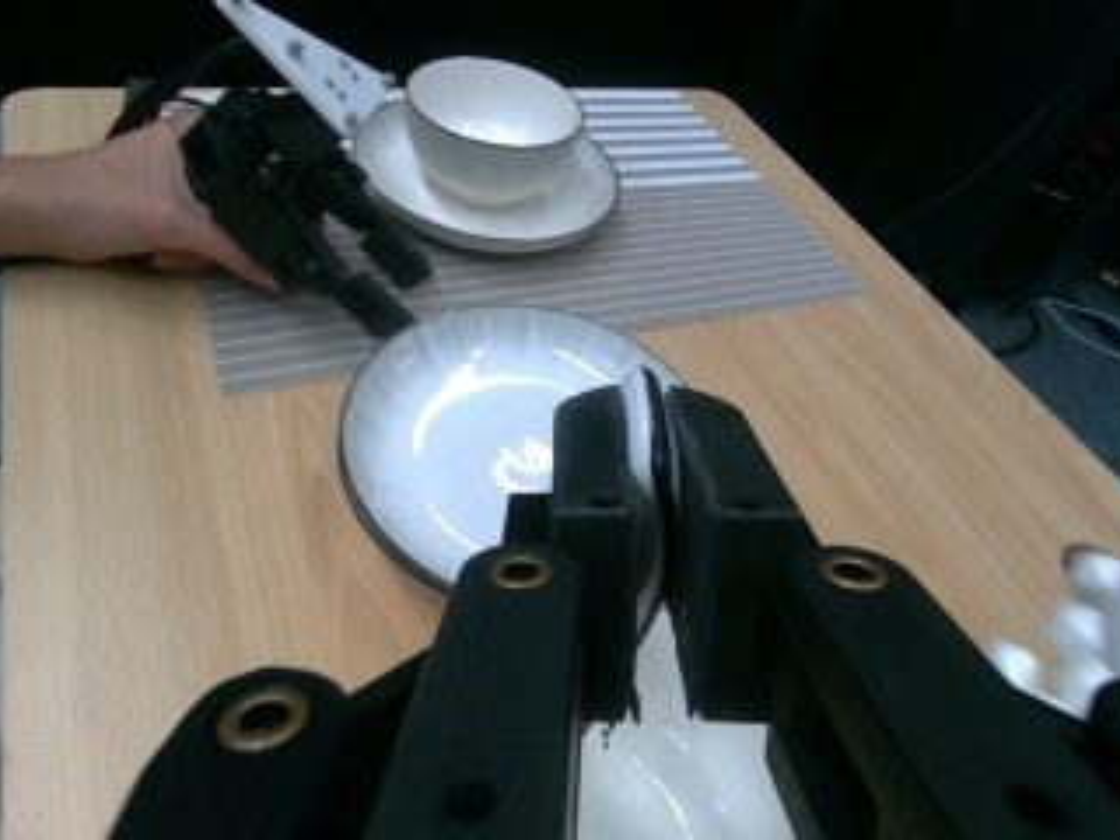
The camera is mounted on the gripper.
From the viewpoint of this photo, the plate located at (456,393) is 15.3 in away.
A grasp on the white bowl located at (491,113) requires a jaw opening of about 4.4 in.
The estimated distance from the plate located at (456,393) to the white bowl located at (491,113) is 9.6 in.
